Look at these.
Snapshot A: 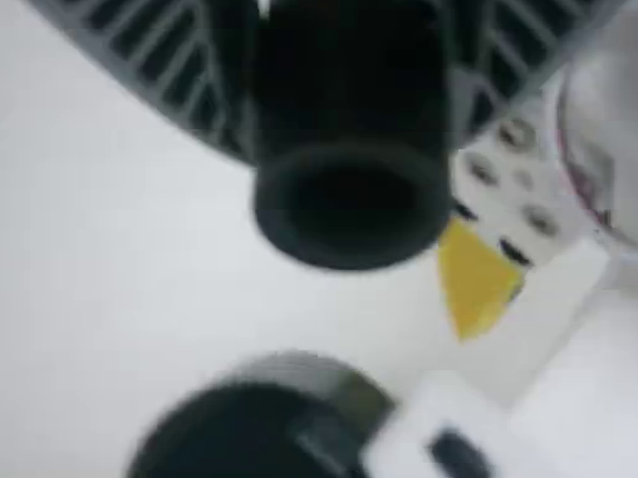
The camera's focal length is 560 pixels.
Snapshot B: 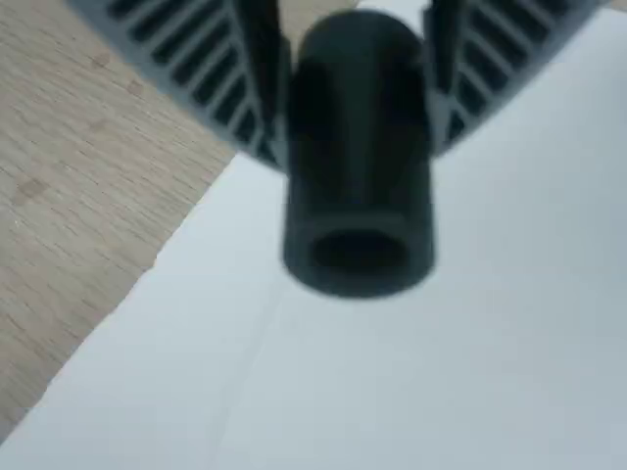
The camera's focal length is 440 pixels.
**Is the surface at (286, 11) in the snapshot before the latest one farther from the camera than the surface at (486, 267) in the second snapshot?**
no

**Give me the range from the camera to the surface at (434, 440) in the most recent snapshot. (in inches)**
around 10.9 inches

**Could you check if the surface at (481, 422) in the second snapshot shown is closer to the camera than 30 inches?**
yes

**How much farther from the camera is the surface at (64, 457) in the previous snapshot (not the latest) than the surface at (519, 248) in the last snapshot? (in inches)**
2.6 inches

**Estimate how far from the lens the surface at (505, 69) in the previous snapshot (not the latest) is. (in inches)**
around 3.0 inches

